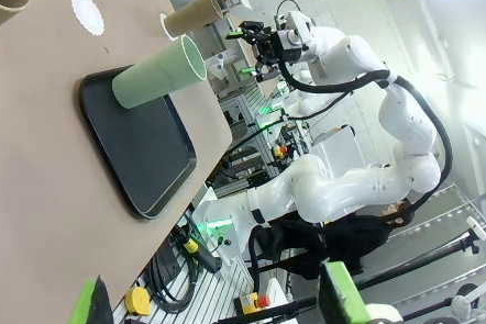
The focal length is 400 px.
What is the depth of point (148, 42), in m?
0.96
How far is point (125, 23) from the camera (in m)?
0.87
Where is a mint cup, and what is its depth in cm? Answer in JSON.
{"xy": [177, 67], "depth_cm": 64.5}
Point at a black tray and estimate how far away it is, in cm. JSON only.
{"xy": [143, 142], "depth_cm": 73.9}
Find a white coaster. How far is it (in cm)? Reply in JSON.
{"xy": [87, 12], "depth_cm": 72.7}
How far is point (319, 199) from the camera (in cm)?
105.2
